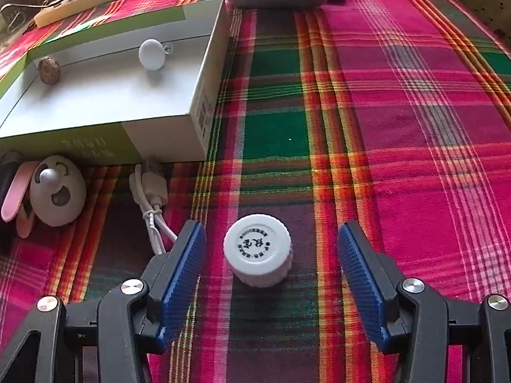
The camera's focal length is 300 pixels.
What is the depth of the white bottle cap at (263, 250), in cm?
11.7
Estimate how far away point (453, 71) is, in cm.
20.2
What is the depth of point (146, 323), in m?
0.07
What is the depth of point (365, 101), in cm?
18.5
